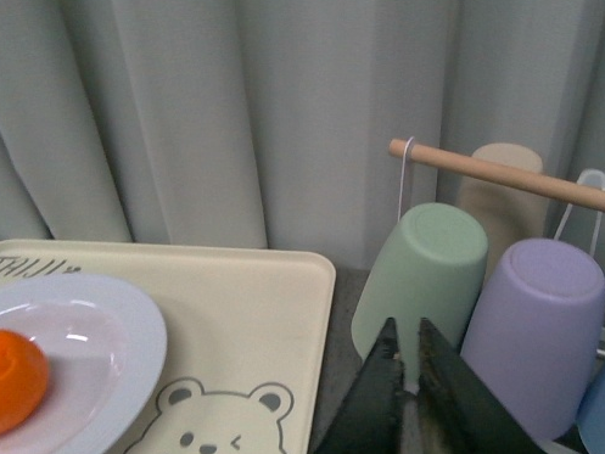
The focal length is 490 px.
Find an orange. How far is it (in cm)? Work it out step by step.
Pixel: (6, 364)
Edge pixels: (7, 330), (7, 430)
Size in pixels = 430 - 330 = 100 px
Real size ≈ 6.6 cm
Depth = focal length * real size / size in pixels = 490 * 6.6 / 100 = 32.3 cm
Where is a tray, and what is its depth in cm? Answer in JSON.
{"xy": [230, 404], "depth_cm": 36.1}
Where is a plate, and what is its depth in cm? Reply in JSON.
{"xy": [97, 328], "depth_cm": 40.8}
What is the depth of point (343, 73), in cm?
38.7
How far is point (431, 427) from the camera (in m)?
0.084
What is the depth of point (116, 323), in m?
0.399
